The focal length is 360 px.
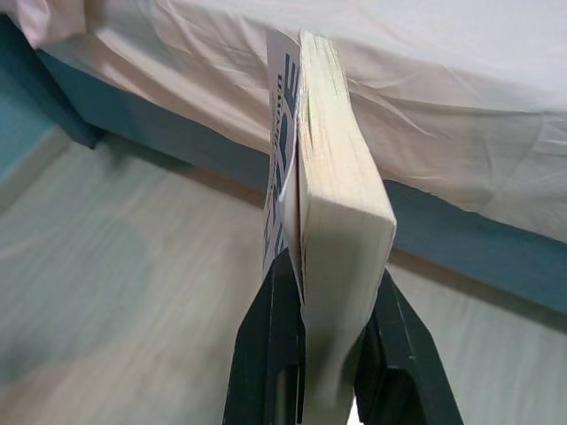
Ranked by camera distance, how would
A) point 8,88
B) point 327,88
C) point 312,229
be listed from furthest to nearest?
point 8,88 → point 327,88 → point 312,229

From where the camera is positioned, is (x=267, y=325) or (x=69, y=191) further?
(x=69, y=191)

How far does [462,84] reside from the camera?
0.354m

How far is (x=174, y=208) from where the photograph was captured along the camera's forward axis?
84.4cm

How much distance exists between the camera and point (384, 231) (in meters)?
0.062

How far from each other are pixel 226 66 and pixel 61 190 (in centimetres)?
65.8

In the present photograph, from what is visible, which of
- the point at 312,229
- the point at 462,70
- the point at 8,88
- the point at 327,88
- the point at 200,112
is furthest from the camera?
the point at 8,88

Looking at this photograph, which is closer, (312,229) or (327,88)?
(312,229)

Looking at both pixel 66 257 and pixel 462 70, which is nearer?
pixel 462 70

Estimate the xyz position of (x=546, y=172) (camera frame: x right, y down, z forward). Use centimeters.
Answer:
(26.5, -3.8, 36.3)

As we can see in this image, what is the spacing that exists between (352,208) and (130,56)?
546 mm

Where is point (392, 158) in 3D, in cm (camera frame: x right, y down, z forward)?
(13.0, -6.1, 43.6)

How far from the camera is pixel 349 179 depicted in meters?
0.069

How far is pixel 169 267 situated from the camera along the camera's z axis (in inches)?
30.44

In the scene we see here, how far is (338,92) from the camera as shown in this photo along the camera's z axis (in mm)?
106

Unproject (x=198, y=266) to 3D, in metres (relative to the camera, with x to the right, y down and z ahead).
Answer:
(-0.187, 0.124, 0.769)

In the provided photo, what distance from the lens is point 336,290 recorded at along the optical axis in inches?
2.62

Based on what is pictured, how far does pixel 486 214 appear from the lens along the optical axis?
44.2 cm

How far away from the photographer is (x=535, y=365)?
0.633m

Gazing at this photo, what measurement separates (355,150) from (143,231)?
0.819m

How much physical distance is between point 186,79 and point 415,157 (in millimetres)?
325

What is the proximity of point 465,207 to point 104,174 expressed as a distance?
0.821 metres

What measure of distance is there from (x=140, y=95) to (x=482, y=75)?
1.562 ft
